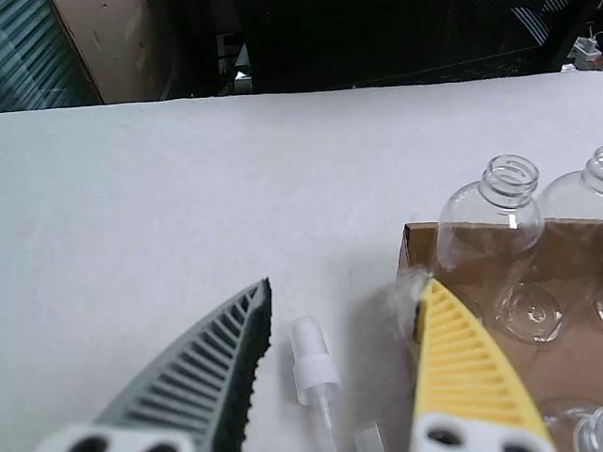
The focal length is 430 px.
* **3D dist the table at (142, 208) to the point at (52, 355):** 106mm
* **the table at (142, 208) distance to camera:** 294mm
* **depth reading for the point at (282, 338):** 233mm
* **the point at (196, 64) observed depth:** 1064mm
